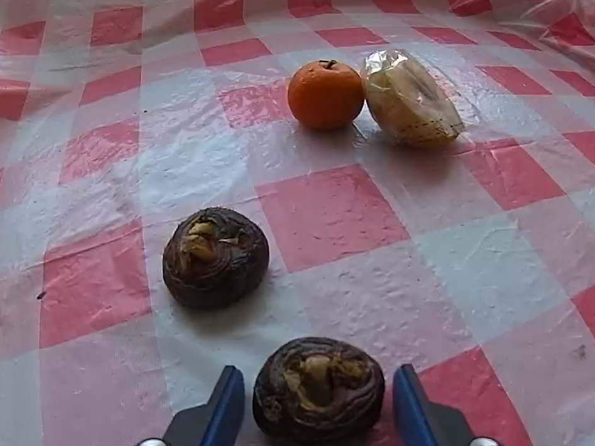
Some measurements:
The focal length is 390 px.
The dark wrinkled fruit at (320,389) measures 3.8 centimeters across.
The orange sits 18.9 centimeters from the camera.
